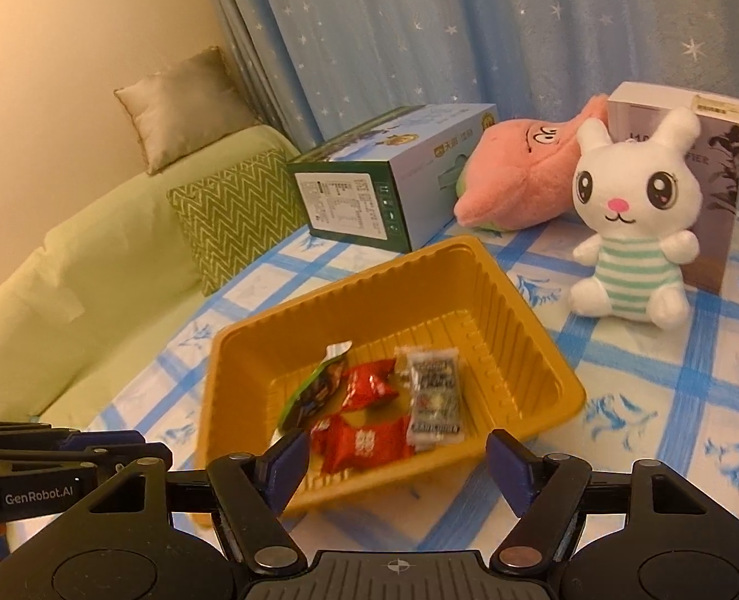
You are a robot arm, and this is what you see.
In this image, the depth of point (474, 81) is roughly 70.8cm.
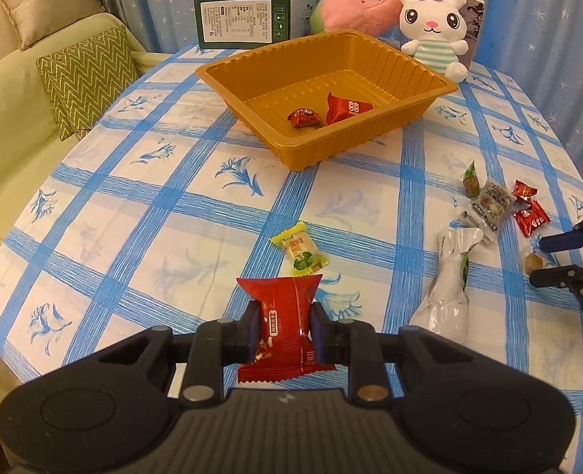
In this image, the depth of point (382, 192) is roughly 28.9cm.
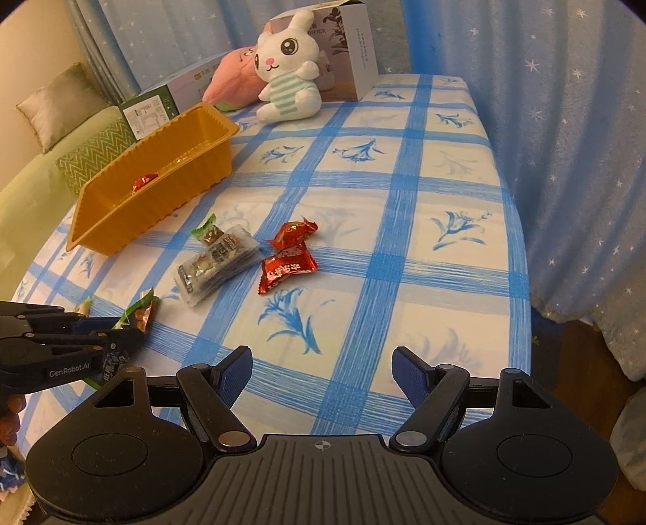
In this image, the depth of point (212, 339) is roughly 23.5cm.
